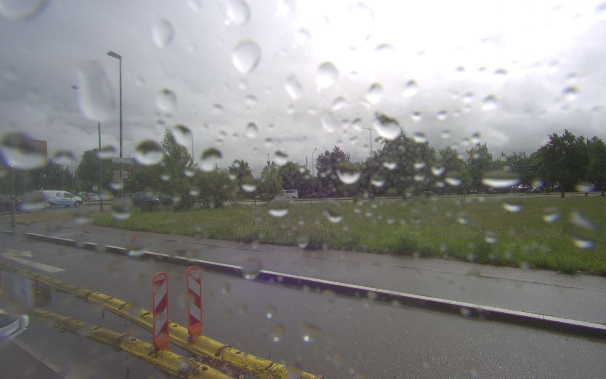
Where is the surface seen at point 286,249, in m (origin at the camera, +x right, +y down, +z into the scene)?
(-0.42, 1.30, 7.77)

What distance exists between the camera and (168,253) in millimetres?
7554

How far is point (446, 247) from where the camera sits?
6.78 metres

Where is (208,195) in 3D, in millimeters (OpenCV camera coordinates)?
(-7148, -18, 23333)

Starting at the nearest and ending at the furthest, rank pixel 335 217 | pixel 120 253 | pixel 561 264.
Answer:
pixel 561 264
pixel 120 253
pixel 335 217

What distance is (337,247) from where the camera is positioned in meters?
7.60

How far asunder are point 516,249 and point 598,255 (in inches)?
50.6

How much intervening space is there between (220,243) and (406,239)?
5.12 metres

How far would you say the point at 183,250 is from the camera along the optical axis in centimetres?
785

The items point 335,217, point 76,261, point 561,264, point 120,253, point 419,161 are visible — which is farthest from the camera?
point 419,161

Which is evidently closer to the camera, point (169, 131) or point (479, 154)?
point (169, 131)

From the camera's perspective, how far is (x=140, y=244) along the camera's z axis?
9186 millimetres

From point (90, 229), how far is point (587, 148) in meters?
64.3

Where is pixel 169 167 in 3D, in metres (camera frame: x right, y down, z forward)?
(-9.48, -1.91, 21.98)

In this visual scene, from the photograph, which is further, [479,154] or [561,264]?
[479,154]

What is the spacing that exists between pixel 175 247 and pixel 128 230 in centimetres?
502

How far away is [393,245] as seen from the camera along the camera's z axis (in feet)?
23.6

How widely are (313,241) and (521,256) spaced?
4334 mm

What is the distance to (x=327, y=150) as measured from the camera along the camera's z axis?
6639cm

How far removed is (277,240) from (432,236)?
422 centimetres

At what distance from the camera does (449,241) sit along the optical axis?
6.91 meters

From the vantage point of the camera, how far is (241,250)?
354 inches

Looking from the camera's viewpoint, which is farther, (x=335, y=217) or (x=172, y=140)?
(x=172, y=140)
